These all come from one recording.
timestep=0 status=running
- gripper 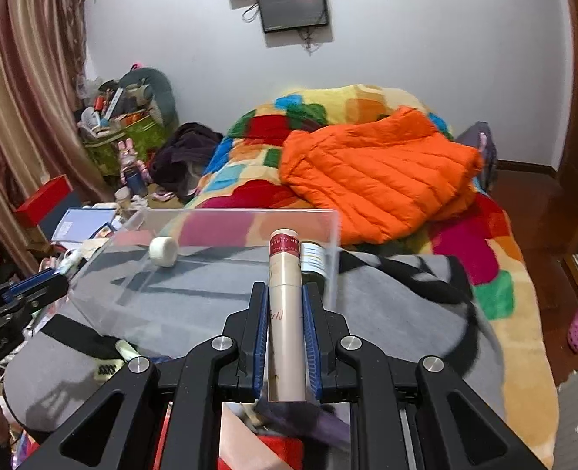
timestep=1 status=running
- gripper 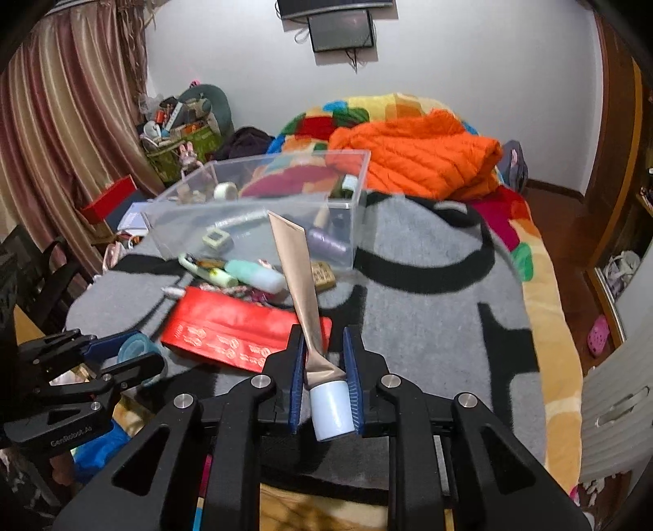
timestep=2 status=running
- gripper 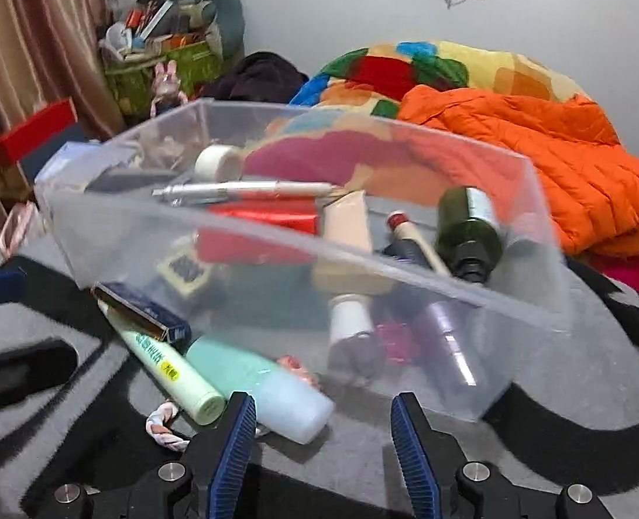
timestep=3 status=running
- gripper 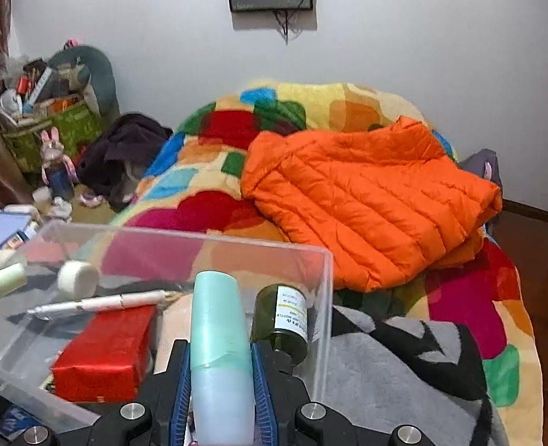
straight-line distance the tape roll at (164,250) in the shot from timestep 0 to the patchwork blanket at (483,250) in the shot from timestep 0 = 0.57 meters.
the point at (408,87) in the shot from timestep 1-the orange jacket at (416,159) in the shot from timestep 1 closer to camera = The orange jacket at (416,159) in the shot from timestep 1.
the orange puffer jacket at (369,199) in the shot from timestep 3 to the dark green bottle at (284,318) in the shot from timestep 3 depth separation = 0.27 meters.
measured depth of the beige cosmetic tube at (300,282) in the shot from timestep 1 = 0.12 meters.
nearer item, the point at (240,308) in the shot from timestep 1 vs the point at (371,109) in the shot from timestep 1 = The point at (240,308) in the shot from timestep 1.
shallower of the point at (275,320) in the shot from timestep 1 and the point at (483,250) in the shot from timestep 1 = The point at (275,320) in the shot from timestep 1.
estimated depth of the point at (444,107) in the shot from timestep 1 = 0.76 meters.
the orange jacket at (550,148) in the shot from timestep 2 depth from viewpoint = 0.43 meters.
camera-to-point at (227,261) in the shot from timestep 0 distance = 0.34 meters.
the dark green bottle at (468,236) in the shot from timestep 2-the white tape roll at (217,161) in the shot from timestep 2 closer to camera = The dark green bottle.
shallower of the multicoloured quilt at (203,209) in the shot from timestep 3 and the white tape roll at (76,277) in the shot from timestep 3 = The white tape roll.
